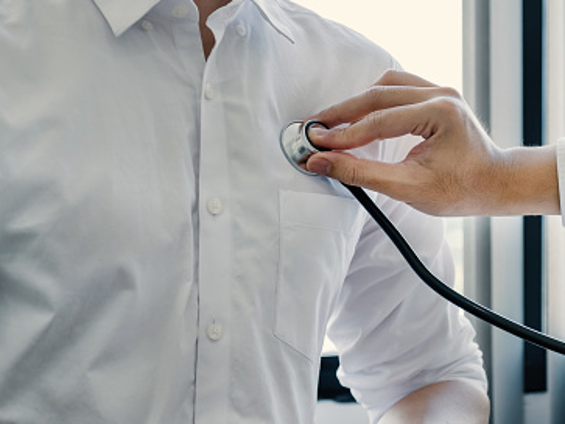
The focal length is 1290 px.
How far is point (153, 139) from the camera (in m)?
0.96
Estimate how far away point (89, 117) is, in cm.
93.2
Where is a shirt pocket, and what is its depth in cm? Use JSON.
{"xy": [312, 265], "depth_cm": 102.6}
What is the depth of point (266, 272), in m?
1.00
